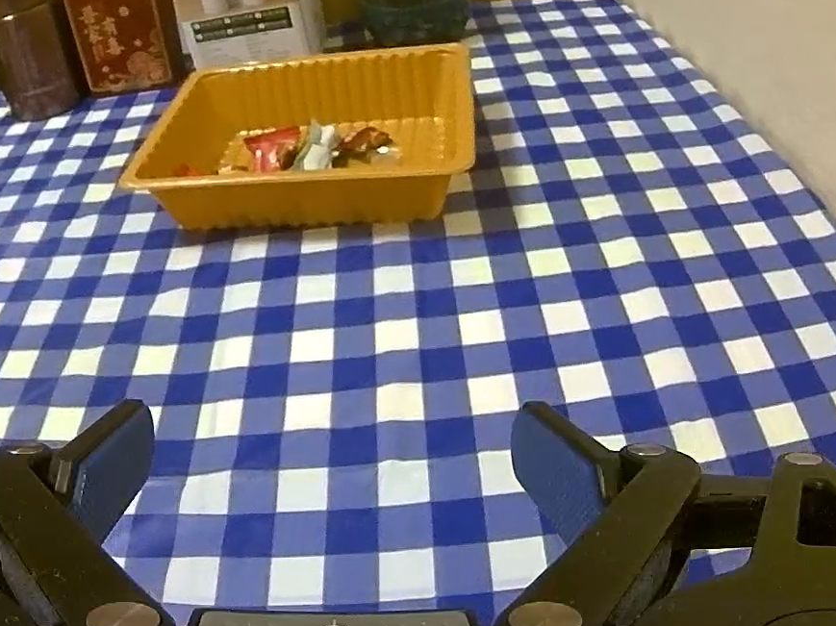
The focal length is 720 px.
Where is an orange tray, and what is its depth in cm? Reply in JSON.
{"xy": [418, 93], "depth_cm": 67.0}
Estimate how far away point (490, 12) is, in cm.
87.0
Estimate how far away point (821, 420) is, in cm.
33.9
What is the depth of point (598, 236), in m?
0.508
